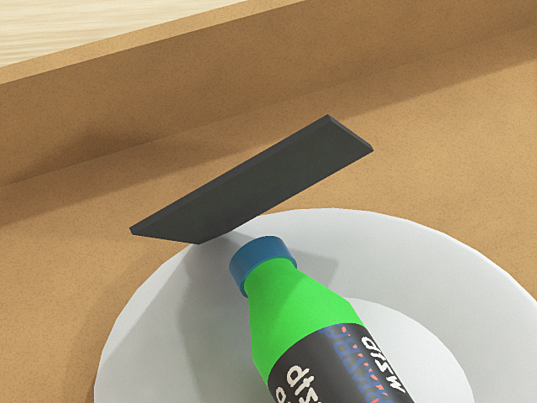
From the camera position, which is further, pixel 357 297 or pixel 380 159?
pixel 380 159

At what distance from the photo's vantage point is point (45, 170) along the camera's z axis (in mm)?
646

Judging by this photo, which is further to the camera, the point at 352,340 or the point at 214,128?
the point at 214,128

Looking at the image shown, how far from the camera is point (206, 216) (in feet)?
1.789

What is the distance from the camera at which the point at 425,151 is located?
0.669 meters

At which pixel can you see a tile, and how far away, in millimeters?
[257, 184], 534 millimeters

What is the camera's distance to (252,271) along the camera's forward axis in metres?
0.551

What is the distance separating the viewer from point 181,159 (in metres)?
0.658

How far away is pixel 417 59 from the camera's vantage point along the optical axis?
2.358 feet

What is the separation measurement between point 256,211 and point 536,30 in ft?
0.851

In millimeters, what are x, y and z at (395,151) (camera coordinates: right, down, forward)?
(72, -28, 668)

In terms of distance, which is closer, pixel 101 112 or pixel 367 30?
pixel 101 112

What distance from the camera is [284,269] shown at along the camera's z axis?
0.545m

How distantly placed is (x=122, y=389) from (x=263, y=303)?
7.7 cm

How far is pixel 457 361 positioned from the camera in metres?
0.570

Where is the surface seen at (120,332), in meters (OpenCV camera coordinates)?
(-0.070, 0.062, 0.560)

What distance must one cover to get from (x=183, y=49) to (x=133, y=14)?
0.129 meters

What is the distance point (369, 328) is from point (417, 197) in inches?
3.79
